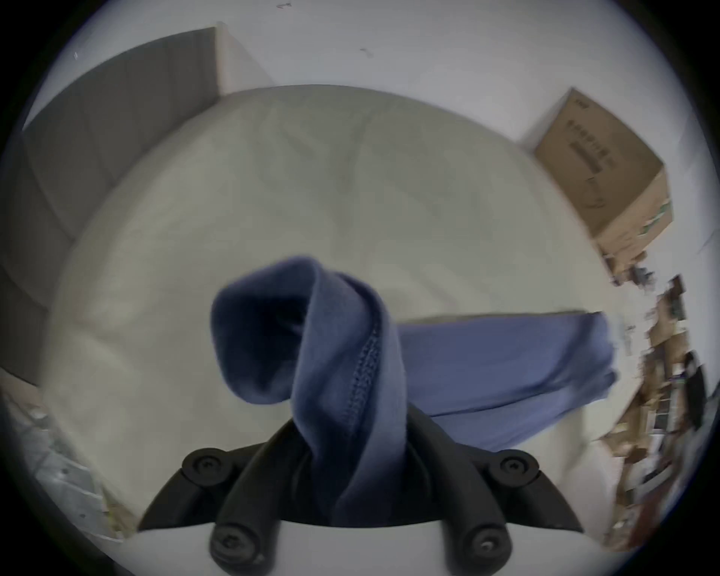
Where along the depth axis is the spot at (188, 370), counting from the camera?
~0.135 m

Is the spot at (544, 273) nearer the camera than the spot at (197, 369), or is it the reverse?
the spot at (197, 369)

Estimate, in the real 3D scene, the distance from the spot at (528, 260) to the spot at (356, 263).
~0.293 m

From where this photo was taken, how far away is the spot at (360, 157)?
~0.306 m

Looking from the camera, how much further away is the spot at (528, 260) than the spot at (356, 263)?
~0.068 m

